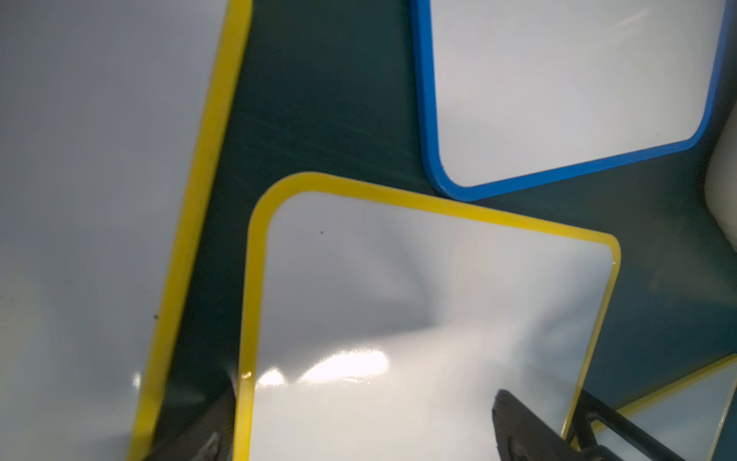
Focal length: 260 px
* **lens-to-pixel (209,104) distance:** 73 mm
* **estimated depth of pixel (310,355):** 100 mm
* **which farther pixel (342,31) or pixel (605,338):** pixel (605,338)
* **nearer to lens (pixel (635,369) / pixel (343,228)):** pixel (343,228)
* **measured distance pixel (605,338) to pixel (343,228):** 196 mm
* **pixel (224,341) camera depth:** 88 mm
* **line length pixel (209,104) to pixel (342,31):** 46 mm
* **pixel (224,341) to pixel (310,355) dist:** 31 mm
